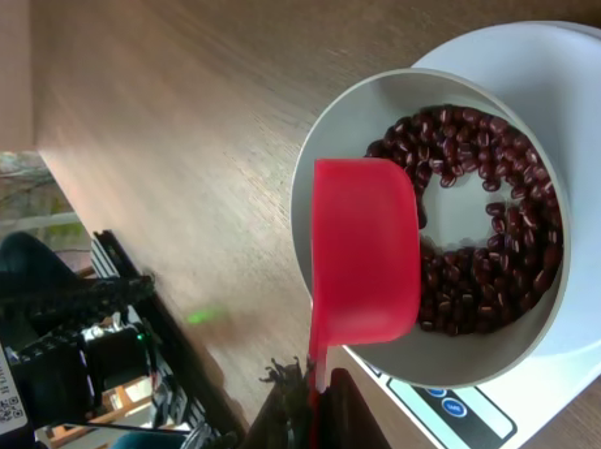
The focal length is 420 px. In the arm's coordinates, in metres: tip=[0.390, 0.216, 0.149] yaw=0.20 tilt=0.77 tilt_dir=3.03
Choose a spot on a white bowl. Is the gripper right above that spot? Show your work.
White bowl: pixel (300, 164)
Spot straight below the gripper: (501, 279)
Gap right in the picture ≈ -0.081 m
Gap up in the picture ≈ 0.044 m
Picture right, in the arm's axes = (cos(yaw), sin(yaw)) = (cos(0.20), sin(0.20)) = (0.980, 0.199)
Picture up, in the arm's axes = (-sin(yaw), cos(yaw)) = (-0.199, 0.980)
Move = gap right × picture right + gap up × picture up = -0.081 × (0.980, 0.199) + 0.044 × (-0.199, 0.980) = (-0.088, 0.027) m
Target = tip + move = (0.390, 0.216) + (-0.088, 0.027) = (0.302, 0.243) m
Distance to move = √((-0.088)² + 0.027²) = 0.092 m
Lined up (within 0.02 m)? 0.092 ≥ 0.02, so no
